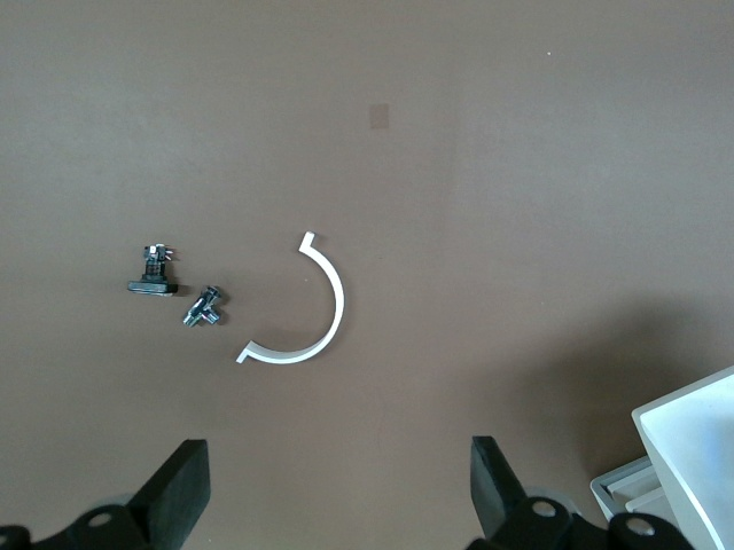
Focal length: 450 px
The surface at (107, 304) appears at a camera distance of 0.587 m.
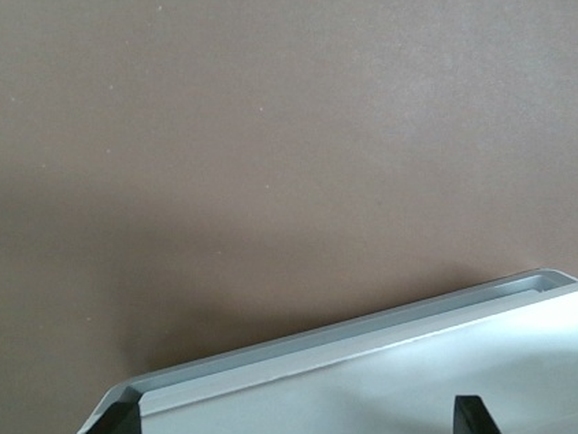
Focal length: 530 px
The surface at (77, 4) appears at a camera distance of 0.301 m.
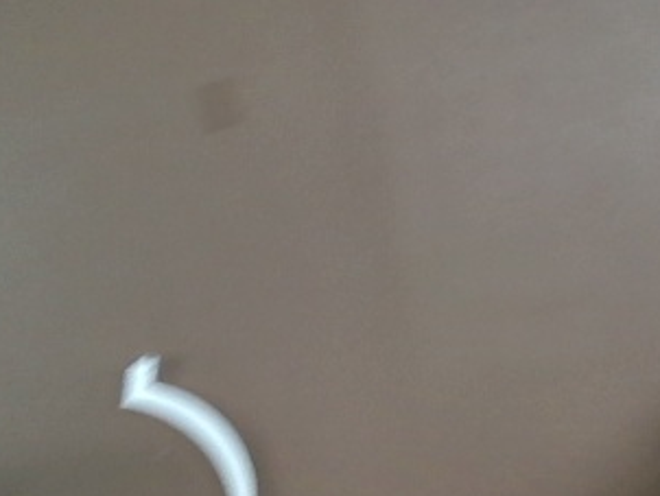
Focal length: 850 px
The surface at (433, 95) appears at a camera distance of 0.552 m.
